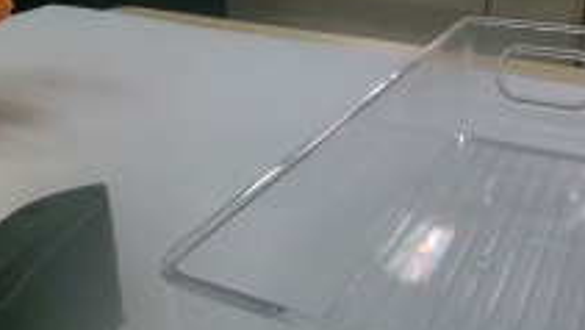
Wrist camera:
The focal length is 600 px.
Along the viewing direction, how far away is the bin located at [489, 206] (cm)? 28.8 cm
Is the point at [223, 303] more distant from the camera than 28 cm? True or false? False
